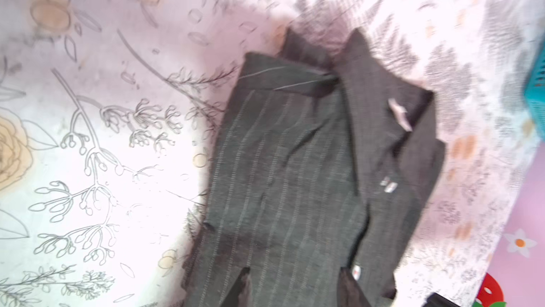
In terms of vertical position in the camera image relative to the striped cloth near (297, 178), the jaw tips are further down.
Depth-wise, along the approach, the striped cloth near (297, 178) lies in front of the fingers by 76mm.
